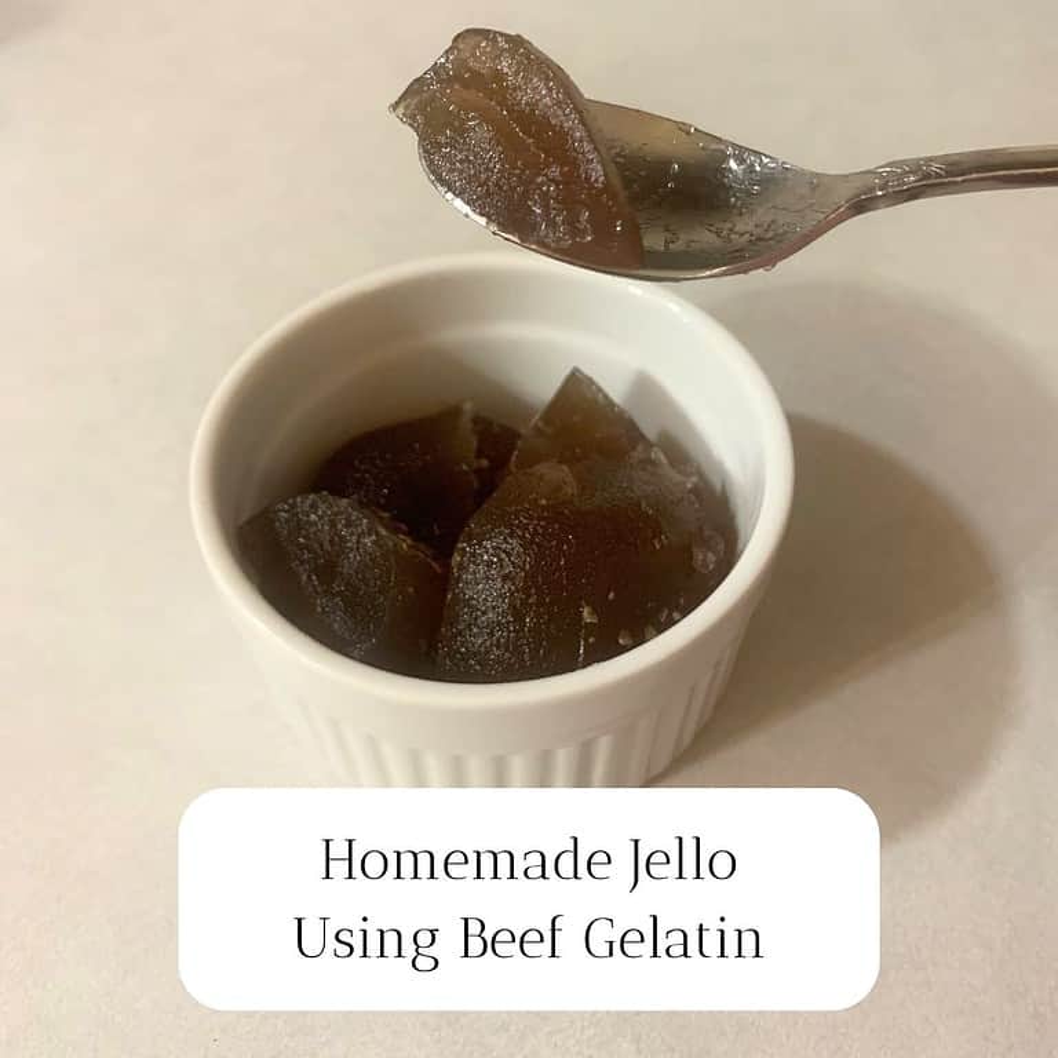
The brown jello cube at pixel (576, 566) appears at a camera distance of 26.0 cm.
